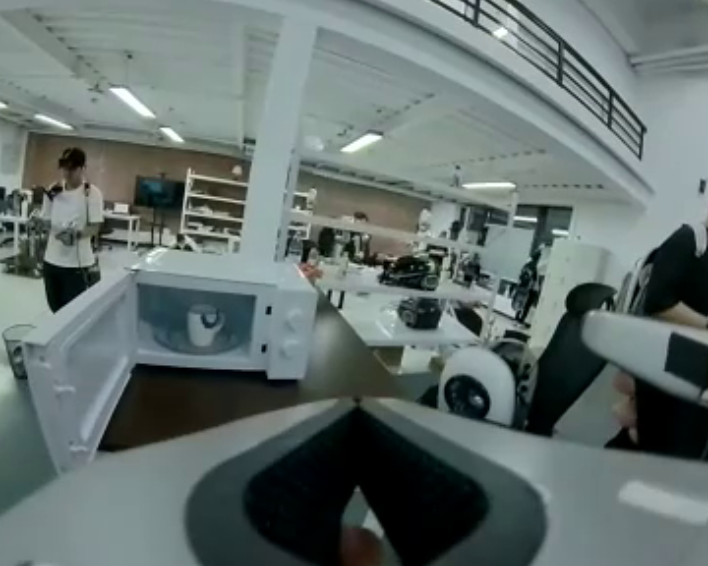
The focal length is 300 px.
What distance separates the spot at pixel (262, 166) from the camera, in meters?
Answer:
1.508
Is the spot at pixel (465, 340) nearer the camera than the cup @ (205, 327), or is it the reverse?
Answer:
cup @ (205, 327)
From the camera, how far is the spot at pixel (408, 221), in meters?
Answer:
5.767
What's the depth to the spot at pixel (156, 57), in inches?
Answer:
87.4
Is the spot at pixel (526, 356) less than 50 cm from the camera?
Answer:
no
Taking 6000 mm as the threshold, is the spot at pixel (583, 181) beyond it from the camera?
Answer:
no
